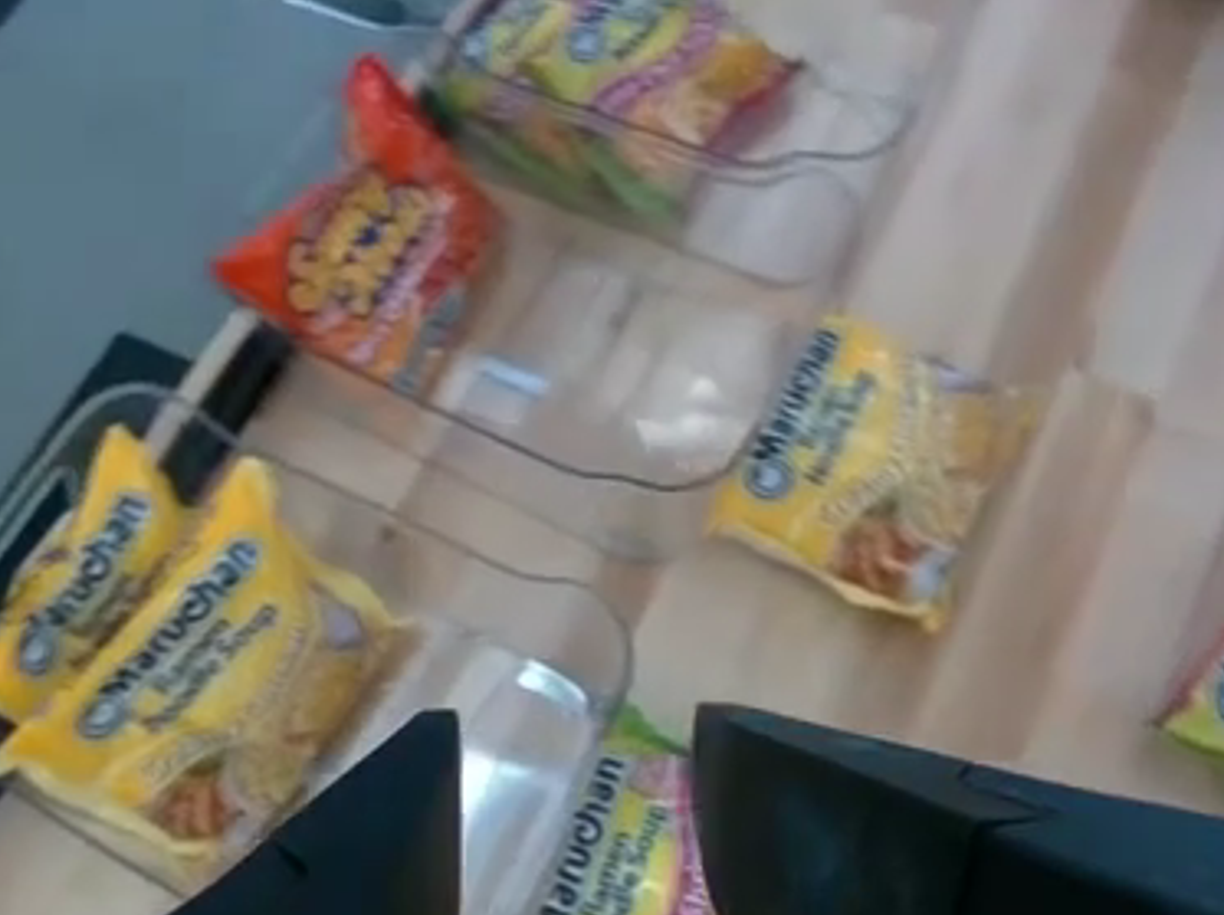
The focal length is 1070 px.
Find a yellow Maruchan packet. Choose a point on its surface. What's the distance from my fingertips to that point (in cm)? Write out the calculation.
Where the fingertips would meet: pixel (574, 759), depth: about 11.0 cm
Yellow Maruchan packet: pixel (894, 434), depth: about 47.7 cm
Forward = object depth - fingertip depth = 47.7 - 11.0 = 36.7 cm
Right of the fingertips: about 17.8 cm
Down from the fingertips: about -8.2 cm
Total distance = sqrt(forward^2 + right^2 + down^2) = sqrt(36.7^2 + 17.8^2 + (-8.2)^2) = 41.6 cm
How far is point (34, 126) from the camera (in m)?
1.77
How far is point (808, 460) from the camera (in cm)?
47.7
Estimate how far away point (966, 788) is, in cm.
7.1
